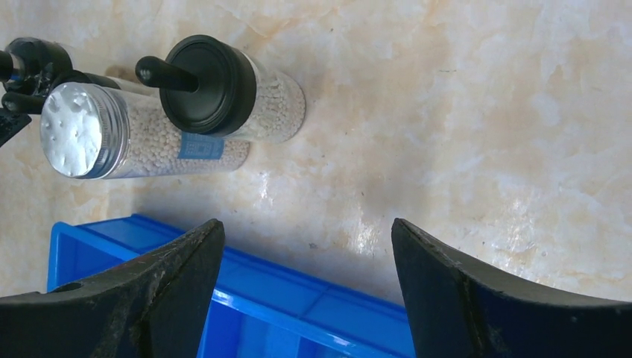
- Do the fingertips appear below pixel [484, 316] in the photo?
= No.
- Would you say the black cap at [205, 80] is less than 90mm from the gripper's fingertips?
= No.
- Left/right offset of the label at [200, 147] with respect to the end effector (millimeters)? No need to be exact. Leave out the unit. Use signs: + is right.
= -86
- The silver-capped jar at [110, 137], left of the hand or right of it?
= left
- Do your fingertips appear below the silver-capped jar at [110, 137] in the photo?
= Yes.
